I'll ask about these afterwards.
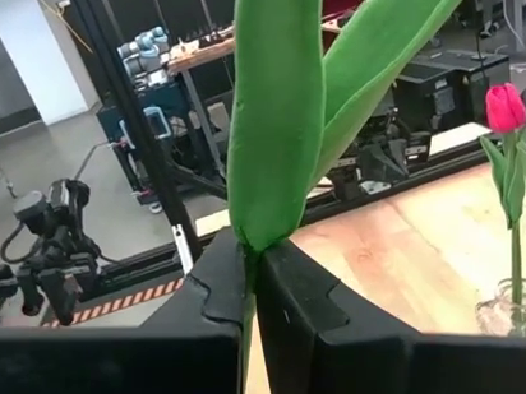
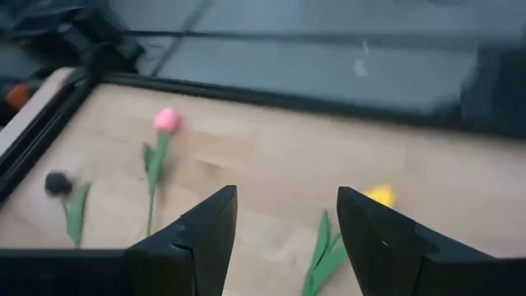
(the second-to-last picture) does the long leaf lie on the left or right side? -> right
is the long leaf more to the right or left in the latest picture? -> left
